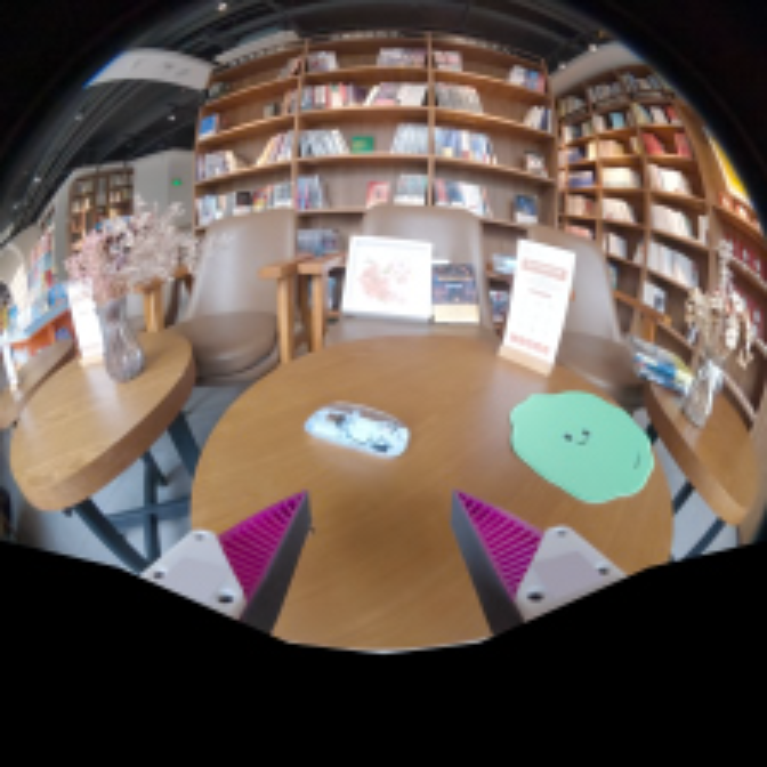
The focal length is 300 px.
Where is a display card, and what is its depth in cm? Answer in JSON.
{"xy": [388, 282], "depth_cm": 98.4}
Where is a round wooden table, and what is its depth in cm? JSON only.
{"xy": [412, 498], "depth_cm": 26.0}
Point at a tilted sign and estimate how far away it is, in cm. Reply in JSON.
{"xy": [539, 303], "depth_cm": 45.1}
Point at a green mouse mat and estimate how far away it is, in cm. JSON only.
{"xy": [580, 439], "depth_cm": 32.3}
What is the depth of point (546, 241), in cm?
95.8
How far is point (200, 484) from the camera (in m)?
0.250
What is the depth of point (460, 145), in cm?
138.7
